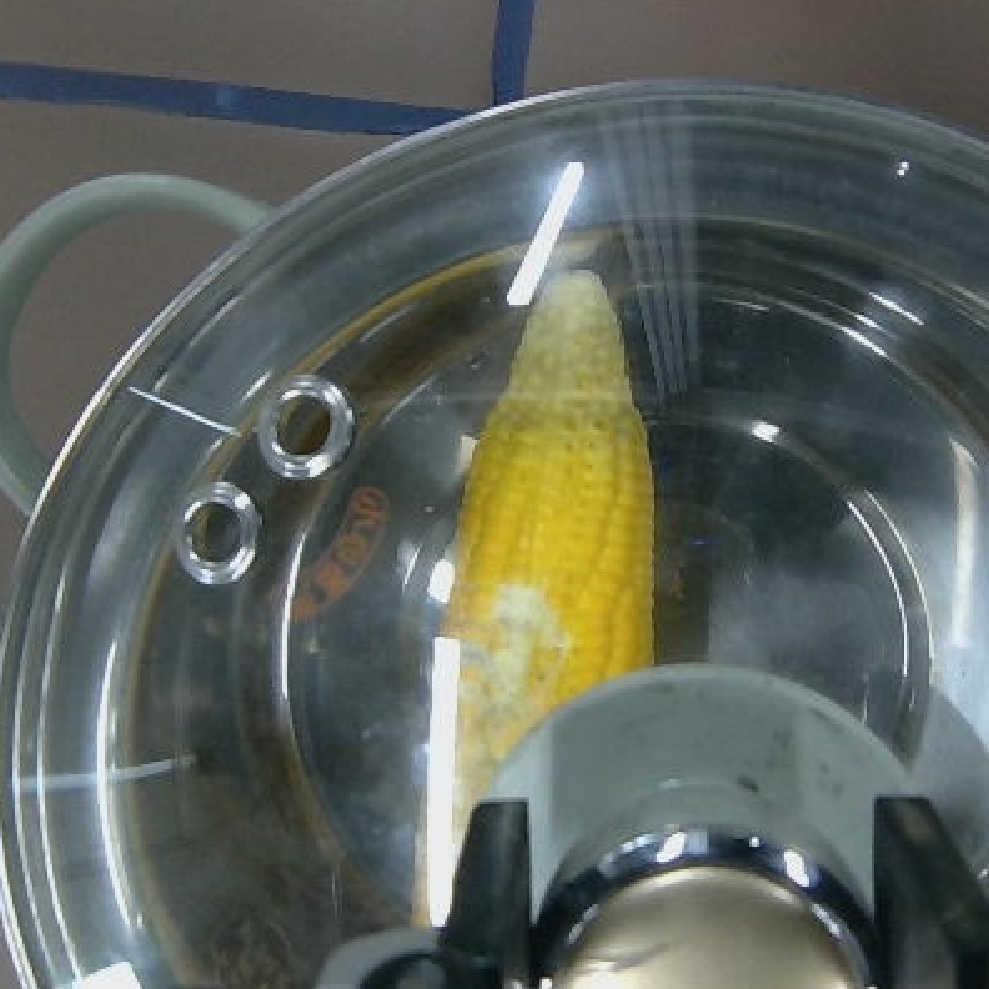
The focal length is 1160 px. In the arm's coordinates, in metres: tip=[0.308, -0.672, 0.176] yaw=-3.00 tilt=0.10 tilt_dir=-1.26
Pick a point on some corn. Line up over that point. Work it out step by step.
Corn: pixel (550, 600)
Going straight down, the gripper lands at: (699, 862)
Offset right in the picture ≈ -0.026 m
Offset up in the picture ≈ 0.025 m
Picture right, in the arm's axes = (cos(yaw), sin(yaw)) = (cos(-3.00), sin(-3.00)) = (-0.990, -0.141)
Picture up, in the arm's axes = (-sin(yaw), cos(yaw)) = (0.141, -0.990)
Move = offset right × picture right + offset up × picture up = -0.026 × (-0.990, -0.141) + 0.025 × (0.141, -0.990) = (0.029, -0.021) m
Goal = tip + move = (0.308, -0.672) + (0.029, -0.021) = (0.337, -0.693) m
Distance to move = √(0.029² + (-0.021)²) = 0.036 m
Lined up before the move (within 0.02 m)? 0.036 ≥ 0.02, so no
